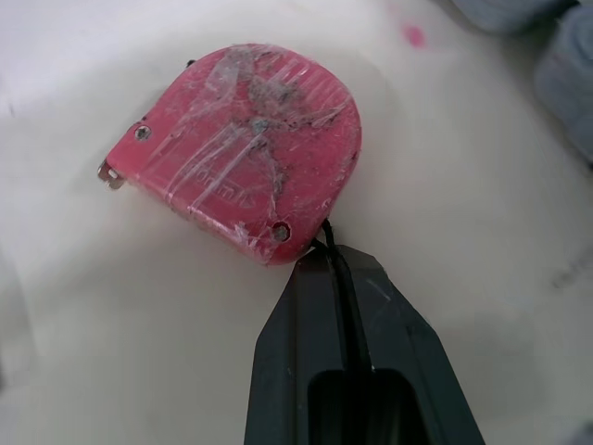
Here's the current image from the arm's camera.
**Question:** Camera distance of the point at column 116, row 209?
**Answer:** 10.6cm

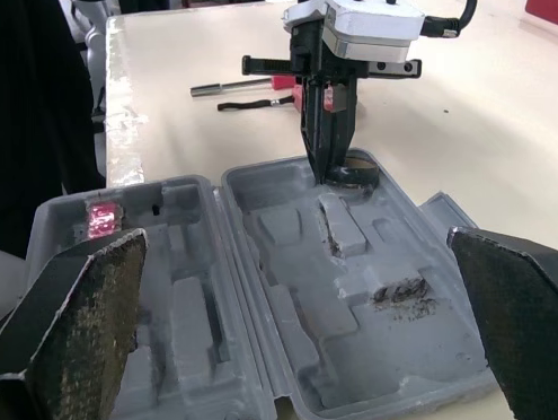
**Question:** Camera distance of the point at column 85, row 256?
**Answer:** 6.9cm

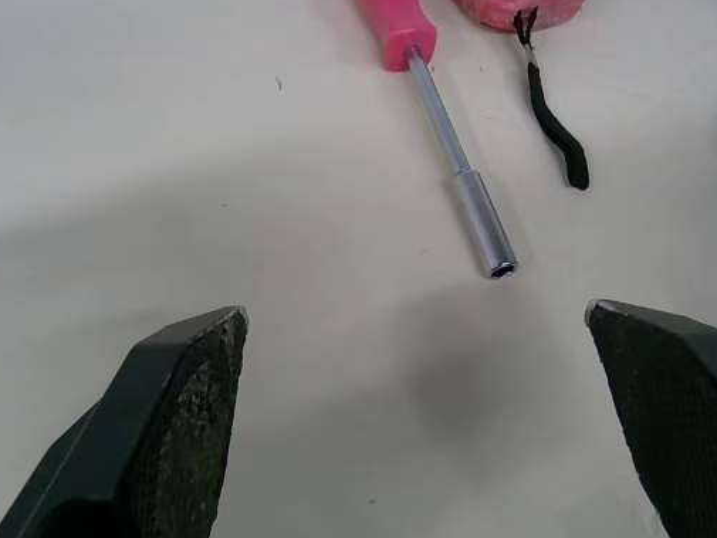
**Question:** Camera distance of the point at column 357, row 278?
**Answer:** 14.8cm

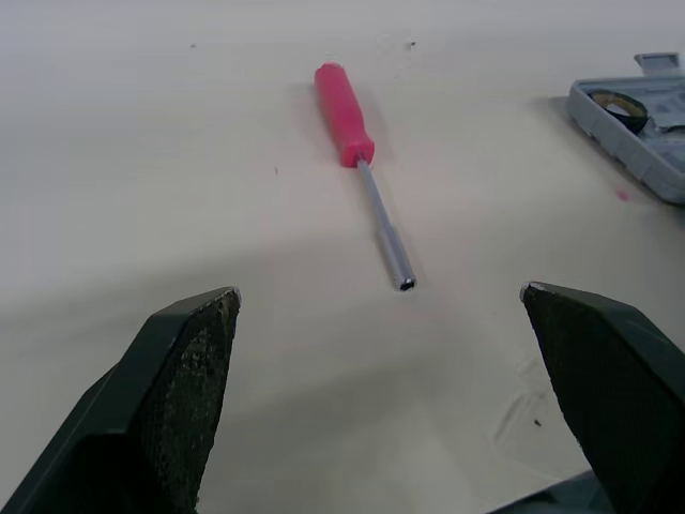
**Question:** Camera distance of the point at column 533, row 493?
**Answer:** 14.2cm

